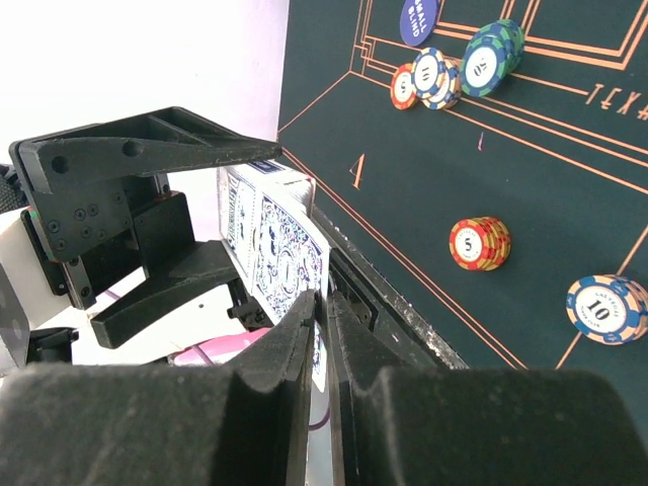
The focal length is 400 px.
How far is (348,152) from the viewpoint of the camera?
488mm

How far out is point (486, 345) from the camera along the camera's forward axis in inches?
13.16

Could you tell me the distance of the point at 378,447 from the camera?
0.051 meters

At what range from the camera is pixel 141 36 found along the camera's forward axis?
55.9 cm

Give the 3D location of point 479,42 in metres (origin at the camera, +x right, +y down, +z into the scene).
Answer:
(0.110, -0.146, 0.280)

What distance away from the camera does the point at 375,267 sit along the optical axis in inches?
18.40

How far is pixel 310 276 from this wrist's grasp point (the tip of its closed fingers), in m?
0.010

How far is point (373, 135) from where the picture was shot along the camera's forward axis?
439mm

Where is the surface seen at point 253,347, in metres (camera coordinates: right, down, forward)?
(-0.017, 0.023, 0.093)

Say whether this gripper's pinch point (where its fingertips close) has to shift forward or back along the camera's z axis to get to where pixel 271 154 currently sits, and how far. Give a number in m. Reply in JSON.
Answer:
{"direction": "forward", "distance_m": 0.077}

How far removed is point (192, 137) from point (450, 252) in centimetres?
24.0

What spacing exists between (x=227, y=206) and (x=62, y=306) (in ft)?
0.346

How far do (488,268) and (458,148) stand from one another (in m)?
0.105

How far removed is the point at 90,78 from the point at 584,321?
0.655m

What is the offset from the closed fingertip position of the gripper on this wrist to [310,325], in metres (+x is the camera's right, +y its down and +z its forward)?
(-0.003, 0.003, -0.034)

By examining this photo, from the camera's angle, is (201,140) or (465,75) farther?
(465,75)

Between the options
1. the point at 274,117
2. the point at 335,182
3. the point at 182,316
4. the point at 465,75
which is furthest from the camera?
the point at 274,117

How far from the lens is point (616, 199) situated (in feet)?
0.765

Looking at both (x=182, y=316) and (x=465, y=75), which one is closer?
(x=465, y=75)

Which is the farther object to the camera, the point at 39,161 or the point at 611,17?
the point at 611,17

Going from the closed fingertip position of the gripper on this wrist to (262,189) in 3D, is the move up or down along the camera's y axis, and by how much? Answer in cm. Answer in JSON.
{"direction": "up", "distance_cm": 4.7}

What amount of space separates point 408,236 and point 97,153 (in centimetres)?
29.5

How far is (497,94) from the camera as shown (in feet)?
0.965

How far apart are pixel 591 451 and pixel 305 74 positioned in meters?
0.597

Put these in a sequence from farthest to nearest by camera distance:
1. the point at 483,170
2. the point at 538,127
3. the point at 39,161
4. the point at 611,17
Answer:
the point at 483,170, the point at 538,127, the point at 611,17, the point at 39,161

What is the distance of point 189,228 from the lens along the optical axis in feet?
0.889

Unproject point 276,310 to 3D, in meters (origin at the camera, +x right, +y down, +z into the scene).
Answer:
(-0.023, 0.030, 0.189)
